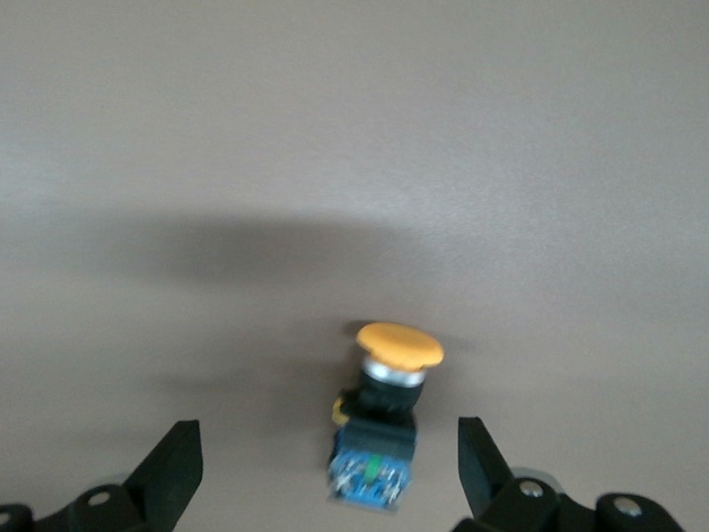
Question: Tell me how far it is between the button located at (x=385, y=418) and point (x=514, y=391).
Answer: 2.8 inches

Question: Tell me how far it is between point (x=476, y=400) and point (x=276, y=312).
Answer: 4.4 inches

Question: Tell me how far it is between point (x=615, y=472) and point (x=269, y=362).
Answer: 7.4 inches

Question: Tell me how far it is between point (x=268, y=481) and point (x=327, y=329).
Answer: 3.4 inches

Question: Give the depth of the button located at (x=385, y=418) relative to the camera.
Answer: 7.7 inches

